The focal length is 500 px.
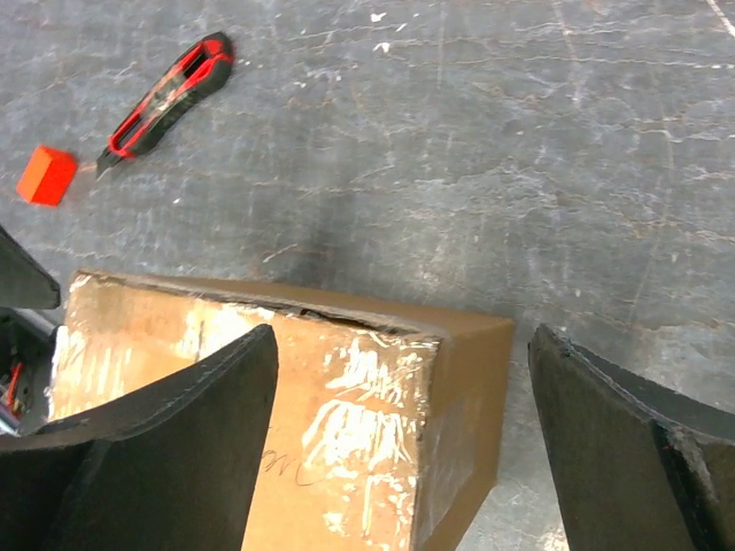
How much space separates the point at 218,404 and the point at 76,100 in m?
0.519

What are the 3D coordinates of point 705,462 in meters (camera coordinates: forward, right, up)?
(0.058, 0.042, -0.023)

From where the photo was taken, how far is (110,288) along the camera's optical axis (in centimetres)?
24.4

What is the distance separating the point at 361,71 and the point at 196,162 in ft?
0.541

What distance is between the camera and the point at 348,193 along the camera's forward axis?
1.217 feet

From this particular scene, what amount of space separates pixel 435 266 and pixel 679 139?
0.167 m

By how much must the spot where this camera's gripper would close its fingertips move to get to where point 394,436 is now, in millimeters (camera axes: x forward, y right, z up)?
(26, -1, -40)

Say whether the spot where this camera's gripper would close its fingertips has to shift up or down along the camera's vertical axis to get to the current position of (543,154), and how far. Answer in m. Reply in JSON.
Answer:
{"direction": "up", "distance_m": 0.095}

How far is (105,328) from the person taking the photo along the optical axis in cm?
24.4

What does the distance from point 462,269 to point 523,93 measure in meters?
0.122

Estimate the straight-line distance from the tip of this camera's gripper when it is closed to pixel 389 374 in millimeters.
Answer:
33

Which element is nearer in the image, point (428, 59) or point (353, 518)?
point (353, 518)

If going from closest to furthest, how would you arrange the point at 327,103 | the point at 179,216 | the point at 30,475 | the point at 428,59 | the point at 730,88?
the point at 30,475 → the point at 730,88 → the point at 428,59 → the point at 327,103 → the point at 179,216

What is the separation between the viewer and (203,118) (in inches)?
17.20

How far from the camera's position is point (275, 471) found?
0.196 metres

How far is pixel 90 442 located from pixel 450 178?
298 mm

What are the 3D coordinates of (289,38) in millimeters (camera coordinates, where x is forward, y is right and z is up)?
(400, -61, 189)

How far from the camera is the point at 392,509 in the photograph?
17.3cm

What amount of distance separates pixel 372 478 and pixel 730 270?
0.231 m

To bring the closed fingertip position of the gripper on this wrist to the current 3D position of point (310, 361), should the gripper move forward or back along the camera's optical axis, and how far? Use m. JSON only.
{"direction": "forward", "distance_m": 0.044}

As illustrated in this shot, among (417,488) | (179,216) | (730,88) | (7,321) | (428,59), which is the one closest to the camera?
(417,488)

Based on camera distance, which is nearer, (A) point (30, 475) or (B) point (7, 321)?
(A) point (30, 475)

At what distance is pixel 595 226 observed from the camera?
29.4cm

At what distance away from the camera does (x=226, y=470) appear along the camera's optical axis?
0.109m

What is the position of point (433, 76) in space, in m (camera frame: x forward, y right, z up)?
(0.345, 0.047, 0.140)

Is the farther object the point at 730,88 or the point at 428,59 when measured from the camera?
the point at 428,59

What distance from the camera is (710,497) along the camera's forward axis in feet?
0.186
